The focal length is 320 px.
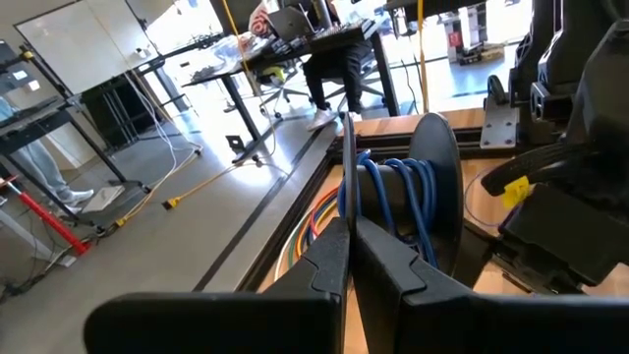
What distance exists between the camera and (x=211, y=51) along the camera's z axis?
267.6 centimetres

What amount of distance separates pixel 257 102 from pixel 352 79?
1435 millimetres

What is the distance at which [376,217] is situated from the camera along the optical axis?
137 mm

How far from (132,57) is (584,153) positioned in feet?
15.27

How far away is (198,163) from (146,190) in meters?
0.55

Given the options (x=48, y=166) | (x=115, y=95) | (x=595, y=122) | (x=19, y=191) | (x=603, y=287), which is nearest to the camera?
(x=595, y=122)

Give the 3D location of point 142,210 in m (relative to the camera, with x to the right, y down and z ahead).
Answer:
(-1.573, 0.278, 2.837)

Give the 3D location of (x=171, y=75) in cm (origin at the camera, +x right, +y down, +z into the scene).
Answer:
(-206.4, -148.4, 447.6)

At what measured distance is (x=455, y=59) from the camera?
10.214 ft

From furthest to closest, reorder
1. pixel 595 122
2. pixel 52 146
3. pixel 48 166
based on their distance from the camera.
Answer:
pixel 52 146 > pixel 48 166 > pixel 595 122

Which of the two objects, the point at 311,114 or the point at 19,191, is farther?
the point at 311,114

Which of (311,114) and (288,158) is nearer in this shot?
(288,158)

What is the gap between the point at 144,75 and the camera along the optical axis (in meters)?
4.32

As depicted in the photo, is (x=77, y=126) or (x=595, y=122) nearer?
(x=595, y=122)

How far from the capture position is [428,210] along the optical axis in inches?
5.53

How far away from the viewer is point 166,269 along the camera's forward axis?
79.01 inches

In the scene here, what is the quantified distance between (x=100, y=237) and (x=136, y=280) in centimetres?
95.5

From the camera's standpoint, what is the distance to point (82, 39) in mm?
3512

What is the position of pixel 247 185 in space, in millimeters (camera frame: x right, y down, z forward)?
(-570, 44, 2591)

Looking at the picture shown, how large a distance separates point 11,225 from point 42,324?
936mm

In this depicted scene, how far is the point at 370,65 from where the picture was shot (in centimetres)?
281.4

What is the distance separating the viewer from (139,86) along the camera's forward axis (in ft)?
13.82
